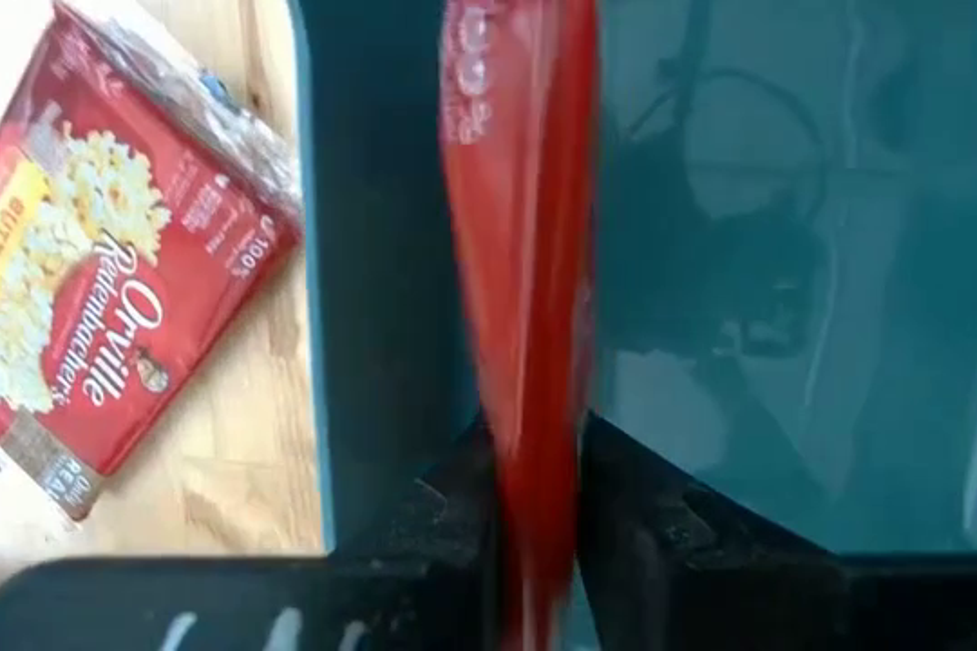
- I'm teleoperating. How do I nudge the gripper in its own frame to get to the red bag seen at column 523, row 288, in cm?
- 0.5 cm left, 3.6 cm up and 2.9 cm back.
